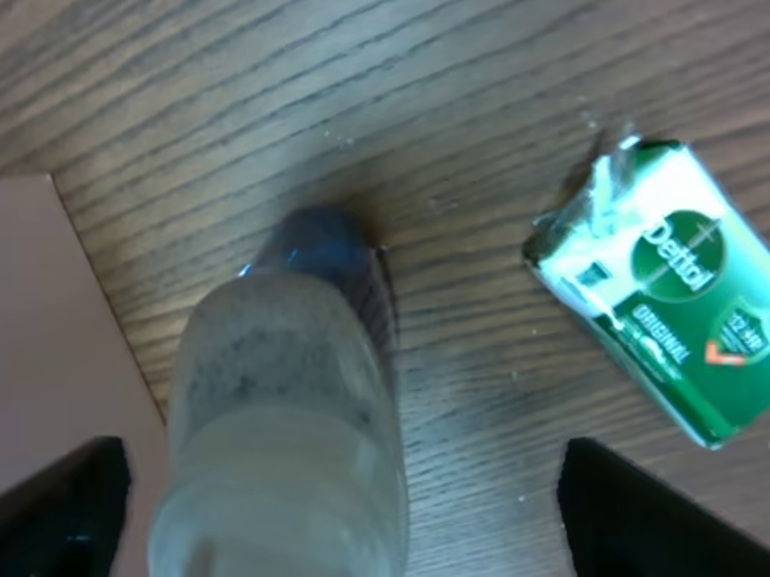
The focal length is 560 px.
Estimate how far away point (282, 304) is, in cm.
10.2
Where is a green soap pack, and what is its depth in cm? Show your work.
Pixel: (649, 255)
Edge pixels: (608, 348), (750, 229)
Size in pixels = sqrt((750 - 608)**2 + (348 - 229)**2) = 185 px
True size ~ 5.4 cm
Distance from the camera = focal length * true size / size in pixels = 560 * 5.4 / 185 = 16.3 cm
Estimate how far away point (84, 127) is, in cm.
20.0
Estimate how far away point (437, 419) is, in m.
0.215
